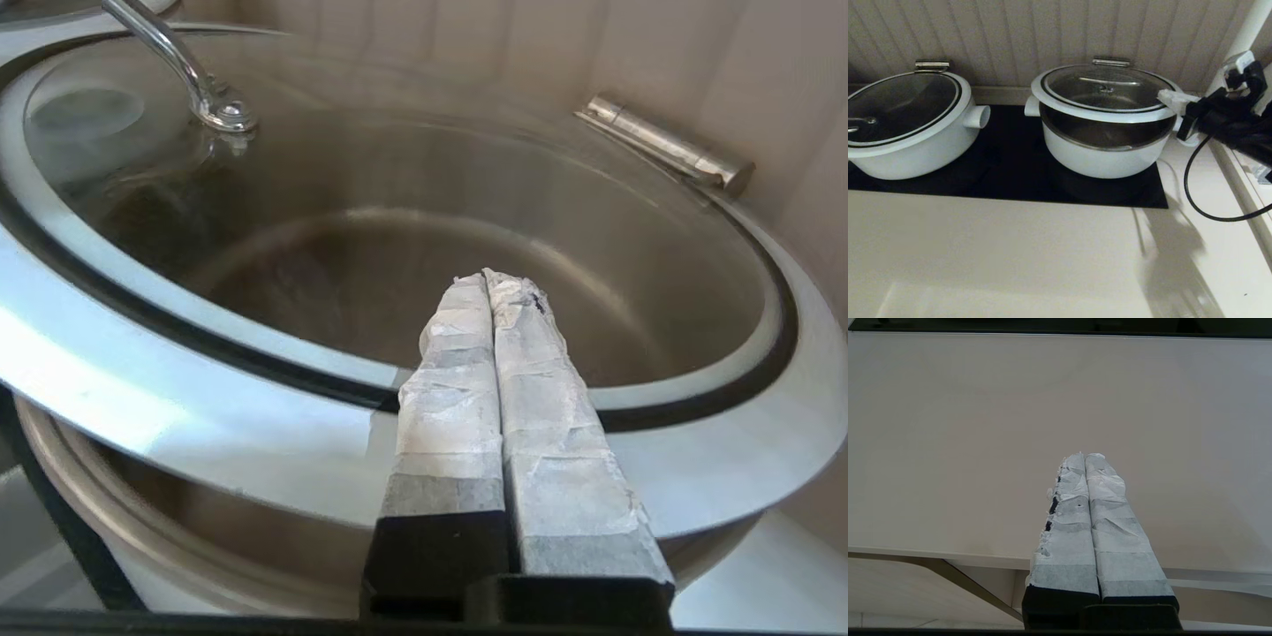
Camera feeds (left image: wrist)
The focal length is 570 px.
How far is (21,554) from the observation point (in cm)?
25.6

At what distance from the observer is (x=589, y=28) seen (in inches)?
14.72

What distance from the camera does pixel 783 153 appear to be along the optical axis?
0.320 metres

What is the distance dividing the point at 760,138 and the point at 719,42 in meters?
0.059

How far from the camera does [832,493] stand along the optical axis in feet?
1.014

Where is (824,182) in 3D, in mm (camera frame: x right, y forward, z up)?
(224, 309, 76)

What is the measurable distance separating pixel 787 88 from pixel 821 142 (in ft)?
0.115

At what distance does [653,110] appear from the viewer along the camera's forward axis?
1.201 feet

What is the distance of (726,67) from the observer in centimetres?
32.4

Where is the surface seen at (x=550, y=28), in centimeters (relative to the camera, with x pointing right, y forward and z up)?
(8.9, 39.5, 20.3)

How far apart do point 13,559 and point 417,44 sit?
45.0 cm

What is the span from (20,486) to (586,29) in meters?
0.421

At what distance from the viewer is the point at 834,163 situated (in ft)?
0.989

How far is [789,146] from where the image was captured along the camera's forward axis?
316 mm

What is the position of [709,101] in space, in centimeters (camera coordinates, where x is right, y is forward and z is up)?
(17.3, 33.9, 13.2)

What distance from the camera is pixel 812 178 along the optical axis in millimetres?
313

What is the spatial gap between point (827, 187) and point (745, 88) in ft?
0.239

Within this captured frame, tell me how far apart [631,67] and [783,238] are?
0.472 feet
